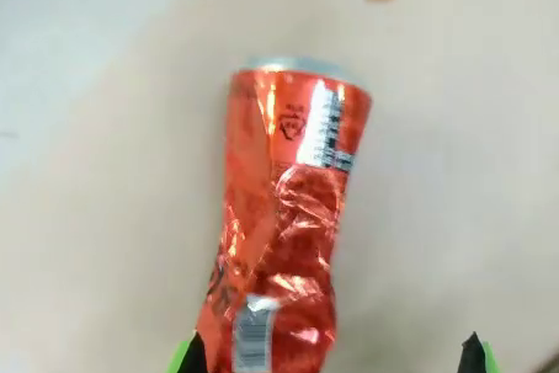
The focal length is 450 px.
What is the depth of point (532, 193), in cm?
18.7
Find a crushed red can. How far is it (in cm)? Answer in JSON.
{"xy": [296, 116], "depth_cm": 12.9}
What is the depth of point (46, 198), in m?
0.19
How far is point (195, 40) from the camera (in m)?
0.18
